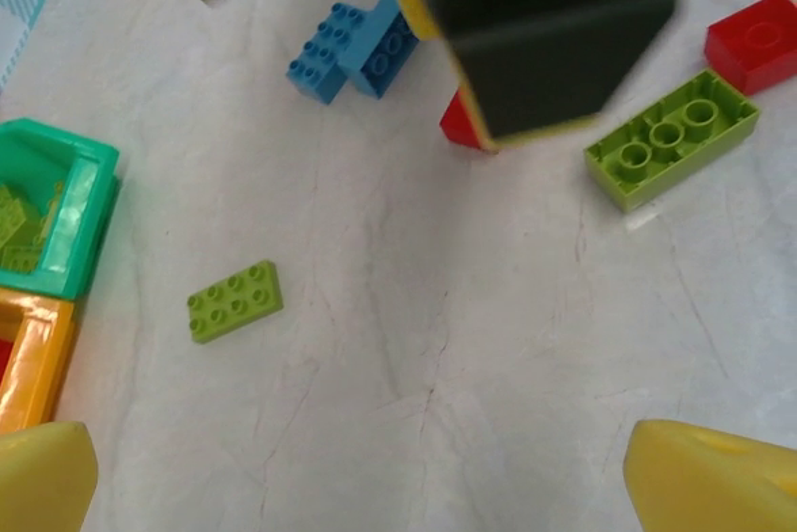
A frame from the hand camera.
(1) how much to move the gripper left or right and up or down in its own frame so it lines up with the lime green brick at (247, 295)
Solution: Left by 7 cm; down by 10 cm.
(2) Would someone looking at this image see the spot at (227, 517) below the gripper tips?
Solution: Yes.
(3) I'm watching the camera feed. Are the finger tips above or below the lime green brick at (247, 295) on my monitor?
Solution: Below.
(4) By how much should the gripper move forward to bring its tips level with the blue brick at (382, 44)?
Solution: Approx. 28 cm.
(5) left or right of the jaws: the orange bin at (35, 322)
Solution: Left.
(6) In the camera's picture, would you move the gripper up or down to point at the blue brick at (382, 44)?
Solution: Up.
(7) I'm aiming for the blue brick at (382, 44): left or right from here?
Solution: Right.
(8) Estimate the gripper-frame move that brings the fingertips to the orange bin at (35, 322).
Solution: Left by 22 cm; down by 13 cm; forward by 23 cm.
